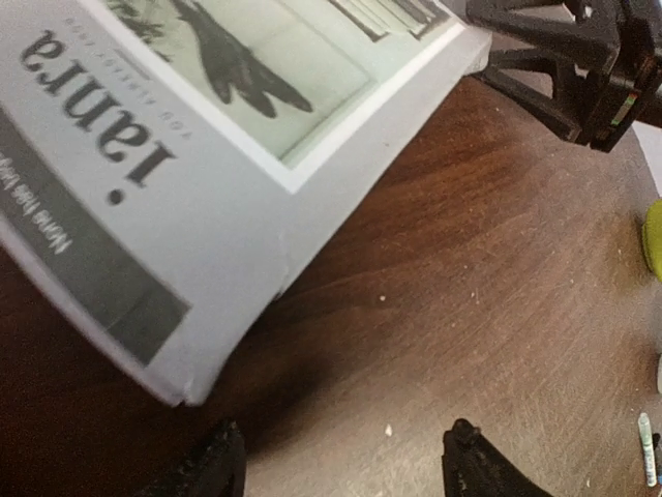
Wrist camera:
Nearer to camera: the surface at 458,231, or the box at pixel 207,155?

The box at pixel 207,155

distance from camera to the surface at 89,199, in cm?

About 9.5 centimeters

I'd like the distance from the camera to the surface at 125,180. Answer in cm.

About 10.1 centimeters

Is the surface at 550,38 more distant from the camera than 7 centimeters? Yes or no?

Yes

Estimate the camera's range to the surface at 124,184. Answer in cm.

About 10.1 centimeters

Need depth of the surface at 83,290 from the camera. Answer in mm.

About 91 millimeters

